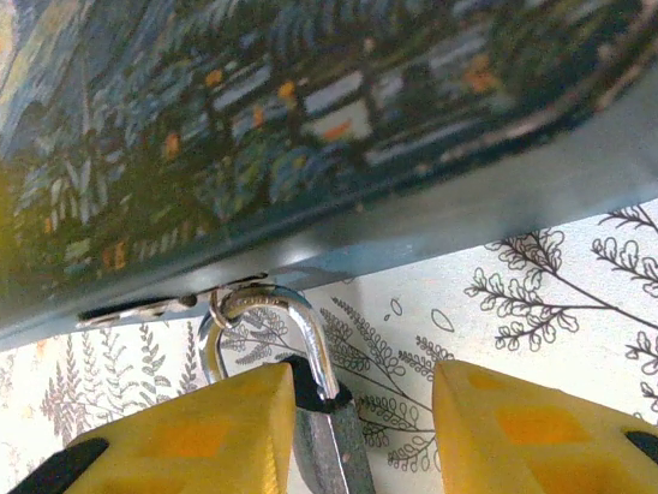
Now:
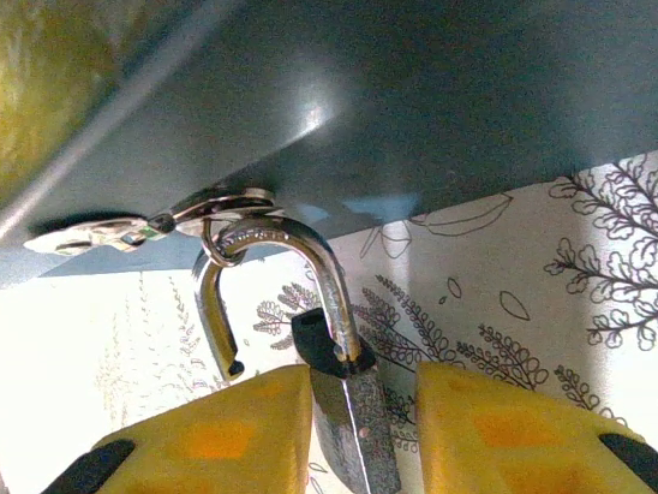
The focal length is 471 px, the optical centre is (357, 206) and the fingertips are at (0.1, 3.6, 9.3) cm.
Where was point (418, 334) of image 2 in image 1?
[367, 346]
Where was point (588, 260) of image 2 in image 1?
[496, 285]
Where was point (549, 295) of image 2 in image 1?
[468, 311]
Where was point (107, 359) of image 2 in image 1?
[60, 383]
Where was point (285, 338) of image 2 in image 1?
[250, 353]
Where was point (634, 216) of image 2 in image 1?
[526, 253]
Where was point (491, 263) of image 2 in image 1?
[425, 287]
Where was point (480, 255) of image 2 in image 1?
[416, 281]
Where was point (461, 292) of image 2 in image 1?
[401, 310]
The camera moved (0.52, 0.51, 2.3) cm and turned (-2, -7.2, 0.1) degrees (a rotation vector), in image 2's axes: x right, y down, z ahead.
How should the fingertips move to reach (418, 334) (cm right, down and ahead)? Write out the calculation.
Same point in image 1: (367, 346)
Lens distortion: small
Without the rotation = (367, 346) rotated by (2, 7.2, -0.1) degrees = (427, 330)
Shift in x = 427 − 418 = 9 px, too small to triangulate
Depth by eye ≈ 10.3 cm
Right of the camera = (x − centre x) × depth ÷ focal length = (418 − 357) × 10.3 ÷ 471 = 1.3 cm
Down from the camera = (y − centre y) × depth ÷ focal length = (334 − 206) × 10.3 ÷ 471 = 2.8 cm
From the fingertips = (right, down, depth) − fingertips = (1.3, 2.8, 10.3) − (0.1, 3.6, 9.3) = (1.2, -0.8, 1.0) cm
Between the fingers? maybe
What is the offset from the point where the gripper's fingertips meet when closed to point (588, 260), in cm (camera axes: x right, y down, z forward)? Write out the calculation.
Same point in image 1: (496, 285)
Lens distortion: small
Without the rotation = (496, 285) rotated by (2, 7.2, -0.1) degrees = (562, 271)
Shift in x = 562 − 588 = -26 px
Pixels from centre = 562 − 357 = 205 px
Depth = (focal length × move right − pixels from centre × move ahead) ÷ shift = (471 × 0.52 − 205 × 2.3) ÷ (-26) = (244.92 − 471.5) ÷ (-26) = -226.58 ÷ (-26) = 8.7 cm
Right of the camera = (x − centre x) × depth ÷ focal length = (588 − 357) × 8.7 ÷ 471 = 4.3 cm
Down from the camera = (y − centre y) × depth ÷ focal length = (260 − 206) × 8.7 ÷ 471 = 1.0 cm
From the fingertips = (right, down, depth) − fingertips = (4.3, 1.0, 8.7) − (0.1, 3.6, 9.3) = (4.2, -2.6, -0.6) cm
Between the fingers? no
